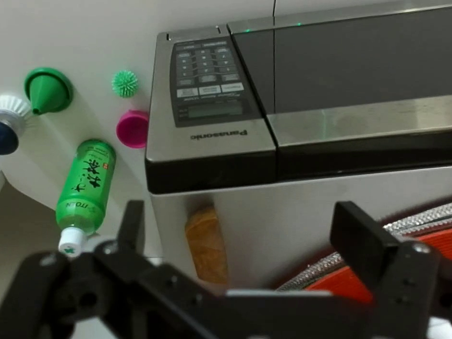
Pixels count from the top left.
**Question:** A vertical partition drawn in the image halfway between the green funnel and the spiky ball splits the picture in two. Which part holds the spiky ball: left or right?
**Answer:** right

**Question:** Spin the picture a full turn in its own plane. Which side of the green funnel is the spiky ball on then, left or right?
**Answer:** right

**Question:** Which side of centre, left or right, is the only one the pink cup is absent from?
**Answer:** right

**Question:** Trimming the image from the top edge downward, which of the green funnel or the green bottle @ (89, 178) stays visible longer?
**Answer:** the green bottle

